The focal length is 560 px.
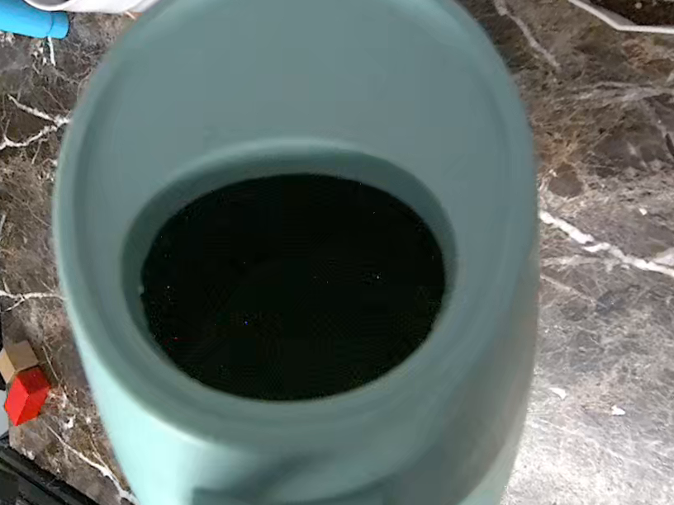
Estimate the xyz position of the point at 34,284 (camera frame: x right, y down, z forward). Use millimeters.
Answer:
(-338, 33, 585)

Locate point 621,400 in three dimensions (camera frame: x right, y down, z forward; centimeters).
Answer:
(15.1, 7.4, 32.3)

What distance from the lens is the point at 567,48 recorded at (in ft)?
1.00

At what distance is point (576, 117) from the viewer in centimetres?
31.0

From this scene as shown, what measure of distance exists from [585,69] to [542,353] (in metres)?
0.15

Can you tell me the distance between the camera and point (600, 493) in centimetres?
33.6

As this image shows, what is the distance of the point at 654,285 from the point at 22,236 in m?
0.58

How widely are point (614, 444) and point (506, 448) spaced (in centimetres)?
26.6

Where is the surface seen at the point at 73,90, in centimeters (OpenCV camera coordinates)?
(-25.3, -14.5, 50.2)

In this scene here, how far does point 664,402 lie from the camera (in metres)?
0.31

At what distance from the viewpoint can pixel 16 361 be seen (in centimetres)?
58.9

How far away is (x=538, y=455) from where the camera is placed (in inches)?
13.73

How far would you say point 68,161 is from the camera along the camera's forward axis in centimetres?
8.0

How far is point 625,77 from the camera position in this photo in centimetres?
29.6

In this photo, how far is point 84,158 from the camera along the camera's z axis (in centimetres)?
8.0
